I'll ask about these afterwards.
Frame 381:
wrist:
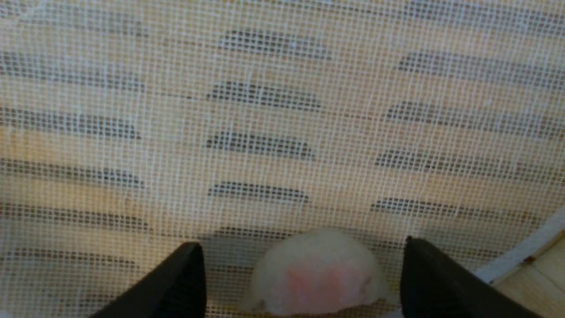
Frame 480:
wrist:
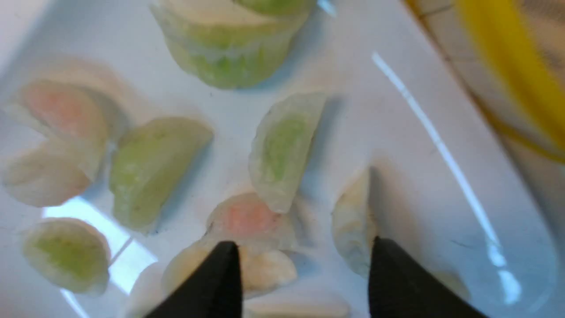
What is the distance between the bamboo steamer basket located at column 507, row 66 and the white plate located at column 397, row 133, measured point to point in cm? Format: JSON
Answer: {"estimate_cm": 6.9}
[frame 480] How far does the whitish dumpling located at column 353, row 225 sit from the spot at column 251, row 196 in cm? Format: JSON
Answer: {"estimate_cm": 4.8}
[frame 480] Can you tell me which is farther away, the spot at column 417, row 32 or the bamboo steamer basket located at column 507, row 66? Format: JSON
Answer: {"estimate": "spot at column 417, row 32"}
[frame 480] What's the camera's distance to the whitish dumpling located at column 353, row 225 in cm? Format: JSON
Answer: {"estimate_cm": 18.0}
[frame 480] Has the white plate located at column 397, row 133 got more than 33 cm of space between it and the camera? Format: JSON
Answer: {"estimate": false}
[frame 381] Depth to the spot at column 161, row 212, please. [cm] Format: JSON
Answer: {"estimate_cm": 11.8}
